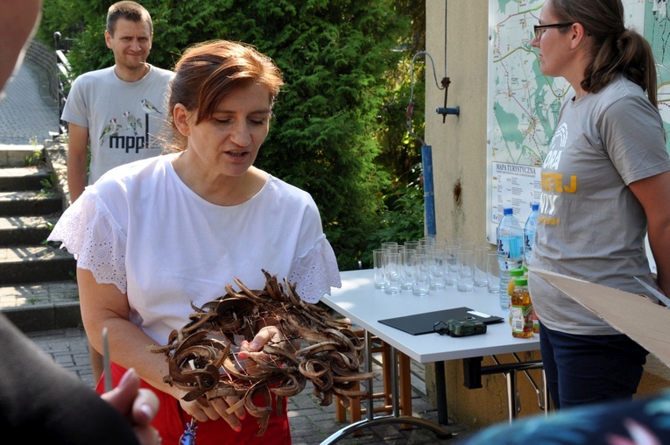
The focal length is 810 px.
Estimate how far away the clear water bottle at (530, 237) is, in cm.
387.7
